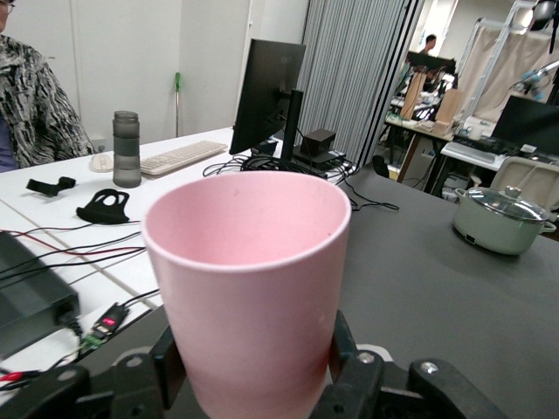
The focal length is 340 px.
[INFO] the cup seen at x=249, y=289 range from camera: 8.9 cm.
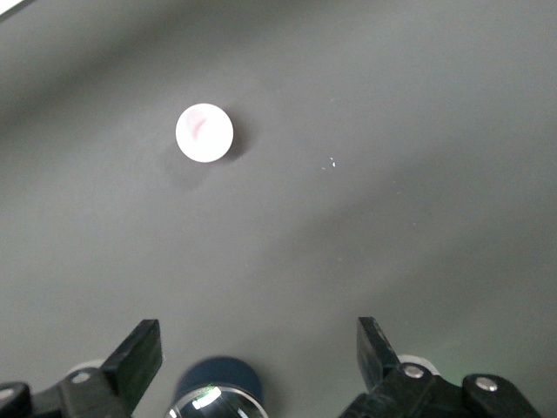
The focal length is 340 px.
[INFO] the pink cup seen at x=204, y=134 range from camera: 53.5 cm.
